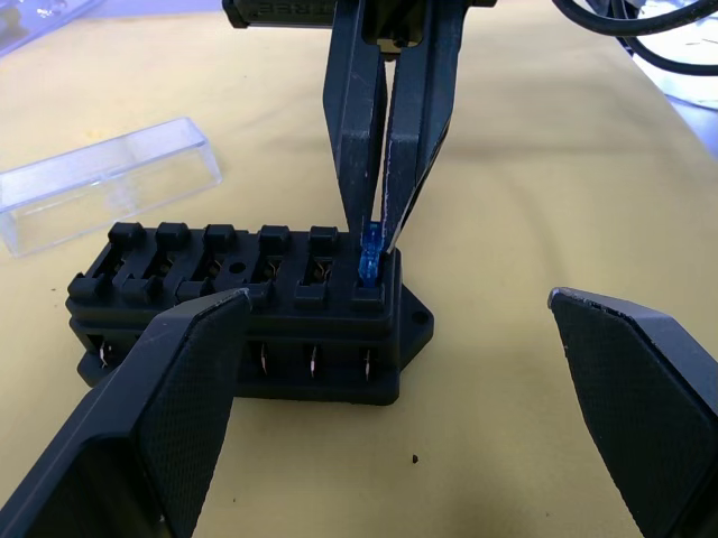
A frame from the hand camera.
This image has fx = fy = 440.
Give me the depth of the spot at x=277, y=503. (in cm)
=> I'd estimate 10.4 cm.
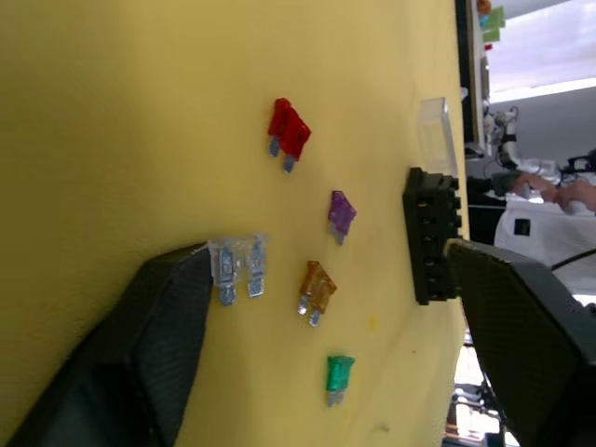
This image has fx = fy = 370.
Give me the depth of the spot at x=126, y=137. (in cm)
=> I'd estimate 7.1 cm.
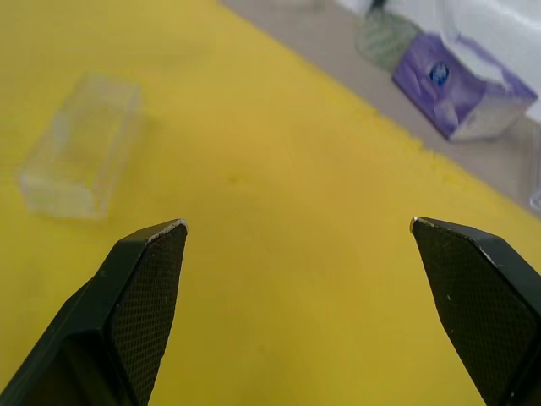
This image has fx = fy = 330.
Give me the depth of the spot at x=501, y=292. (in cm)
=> I'd estimate 6.3 cm.
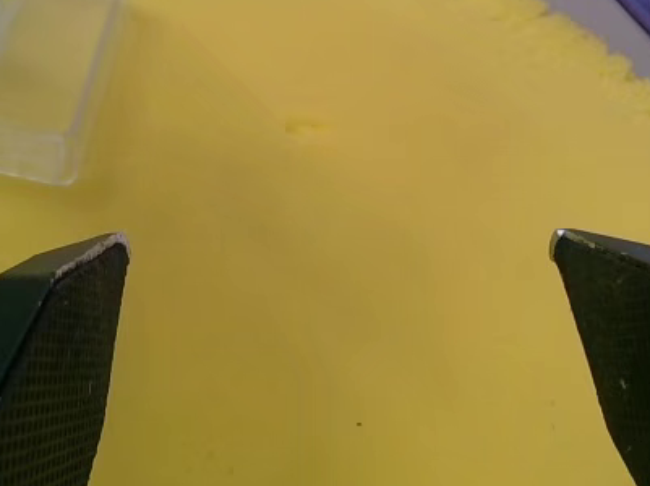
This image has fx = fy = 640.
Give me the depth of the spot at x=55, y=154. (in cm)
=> I'd estimate 16.6 cm.
